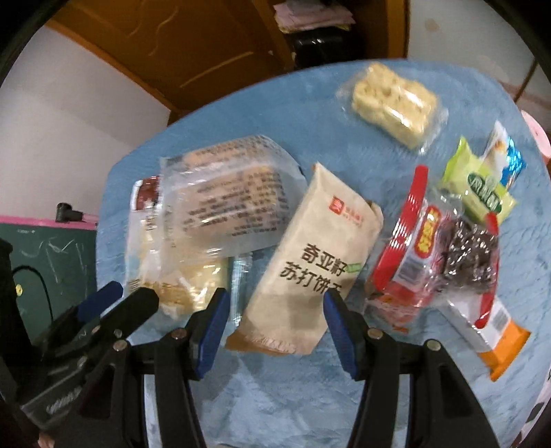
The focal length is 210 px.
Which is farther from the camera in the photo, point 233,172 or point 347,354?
point 233,172

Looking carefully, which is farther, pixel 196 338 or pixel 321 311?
pixel 321 311

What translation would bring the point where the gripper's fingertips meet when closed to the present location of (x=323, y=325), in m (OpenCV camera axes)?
(0.031, 0.024, 0.003)

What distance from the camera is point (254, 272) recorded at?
0.158 meters

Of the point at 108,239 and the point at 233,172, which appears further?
the point at 108,239

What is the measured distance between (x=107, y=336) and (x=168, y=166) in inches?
4.89

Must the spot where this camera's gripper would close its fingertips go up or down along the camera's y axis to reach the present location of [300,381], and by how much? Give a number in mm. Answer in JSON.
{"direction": "down", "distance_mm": 74}

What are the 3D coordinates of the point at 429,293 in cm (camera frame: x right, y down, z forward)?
(8.4, 3.1, 9.1)

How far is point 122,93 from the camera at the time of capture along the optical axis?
75.7 centimetres

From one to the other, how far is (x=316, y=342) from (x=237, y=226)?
9.7 cm

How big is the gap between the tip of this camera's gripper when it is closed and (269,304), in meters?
0.010

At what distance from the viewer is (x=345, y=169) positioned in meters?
0.144

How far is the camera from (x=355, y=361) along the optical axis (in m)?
0.065

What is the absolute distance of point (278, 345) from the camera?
0.128 meters

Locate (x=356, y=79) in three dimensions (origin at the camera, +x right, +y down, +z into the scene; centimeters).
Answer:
(7.7, -15.2, 15.0)

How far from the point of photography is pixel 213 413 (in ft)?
0.501

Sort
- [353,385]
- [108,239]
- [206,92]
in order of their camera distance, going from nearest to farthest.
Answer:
[353,385] → [108,239] → [206,92]

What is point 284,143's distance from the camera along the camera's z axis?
16.4cm

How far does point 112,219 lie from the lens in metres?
0.249

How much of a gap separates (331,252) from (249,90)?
19.2 centimetres

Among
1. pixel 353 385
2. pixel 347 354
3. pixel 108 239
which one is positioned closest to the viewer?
pixel 347 354

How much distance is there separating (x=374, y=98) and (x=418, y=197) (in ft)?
0.274

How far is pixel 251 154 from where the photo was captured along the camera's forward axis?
0.461 feet

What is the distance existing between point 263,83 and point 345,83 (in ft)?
0.288

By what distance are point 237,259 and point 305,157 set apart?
96 millimetres

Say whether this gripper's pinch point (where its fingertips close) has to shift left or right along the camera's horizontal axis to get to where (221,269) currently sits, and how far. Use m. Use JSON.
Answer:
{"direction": "left", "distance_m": 0.041}

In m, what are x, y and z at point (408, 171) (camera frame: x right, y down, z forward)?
(0.097, -0.048, 0.127)
